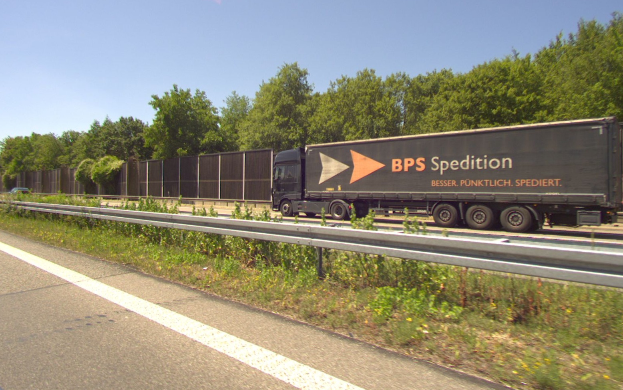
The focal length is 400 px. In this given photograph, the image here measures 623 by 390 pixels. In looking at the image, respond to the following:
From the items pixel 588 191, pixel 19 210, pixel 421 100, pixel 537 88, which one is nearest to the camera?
pixel 588 191

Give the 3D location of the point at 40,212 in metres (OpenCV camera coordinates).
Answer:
(-10.47, 0.64, 15.11)

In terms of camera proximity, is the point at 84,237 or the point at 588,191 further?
the point at 588,191

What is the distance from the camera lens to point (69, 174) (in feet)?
242

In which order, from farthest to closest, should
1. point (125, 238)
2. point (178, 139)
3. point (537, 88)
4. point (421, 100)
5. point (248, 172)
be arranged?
1. point (178, 139)
2. point (248, 172)
3. point (421, 100)
4. point (537, 88)
5. point (125, 238)

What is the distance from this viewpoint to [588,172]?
45.4 feet

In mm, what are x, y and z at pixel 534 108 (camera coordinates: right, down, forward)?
(12929, -4889, 23526)

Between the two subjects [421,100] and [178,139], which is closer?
[421,100]

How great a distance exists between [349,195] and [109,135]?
56078 mm

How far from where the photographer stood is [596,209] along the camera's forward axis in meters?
13.8

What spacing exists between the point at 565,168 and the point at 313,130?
22.5 metres

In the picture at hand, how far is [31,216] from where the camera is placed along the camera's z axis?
16196mm

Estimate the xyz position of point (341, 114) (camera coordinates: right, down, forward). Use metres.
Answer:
(2.58, -6.82, 34.48)

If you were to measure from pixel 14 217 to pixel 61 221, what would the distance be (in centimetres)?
557

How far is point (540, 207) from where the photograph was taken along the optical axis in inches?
597

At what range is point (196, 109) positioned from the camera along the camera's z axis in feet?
160

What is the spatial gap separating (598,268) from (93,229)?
12546mm

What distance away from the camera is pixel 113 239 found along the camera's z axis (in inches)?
416

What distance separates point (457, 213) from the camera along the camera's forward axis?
1914 centimetres

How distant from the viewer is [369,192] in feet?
63.6

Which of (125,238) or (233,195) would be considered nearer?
(125,238)

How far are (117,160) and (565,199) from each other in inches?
2504

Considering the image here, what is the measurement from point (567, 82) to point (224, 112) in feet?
128
